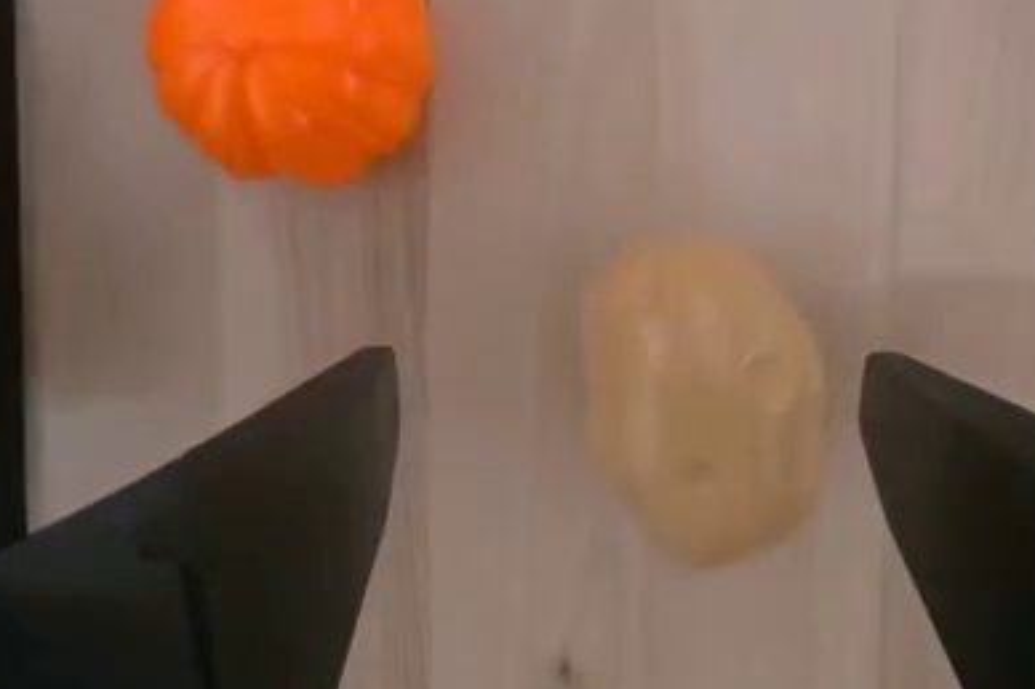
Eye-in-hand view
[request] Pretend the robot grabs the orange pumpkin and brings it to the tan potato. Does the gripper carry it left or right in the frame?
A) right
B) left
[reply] A)
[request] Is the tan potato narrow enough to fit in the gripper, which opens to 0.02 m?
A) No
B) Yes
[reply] A)
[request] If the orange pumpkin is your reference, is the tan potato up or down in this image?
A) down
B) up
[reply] A)
